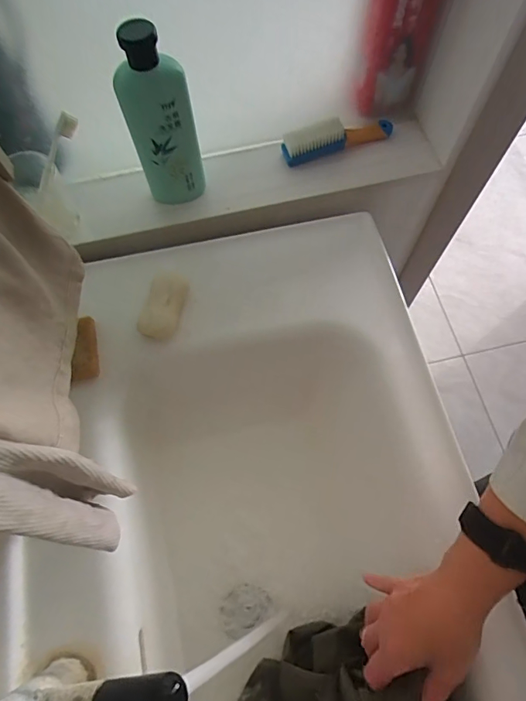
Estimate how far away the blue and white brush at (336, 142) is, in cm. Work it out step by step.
Edges: (281, 152), (389, 120)
Real size parallel to the image plane ≈ 15.1 cm
Size in pixels = √((389 − 281)² + (152 − 120)²) = 113 px
Focal length ≈ 440 px
Depth = focal length × real size ÷ size in pixels = 440 × 15.1 ÷ 113 = 58.8 cm
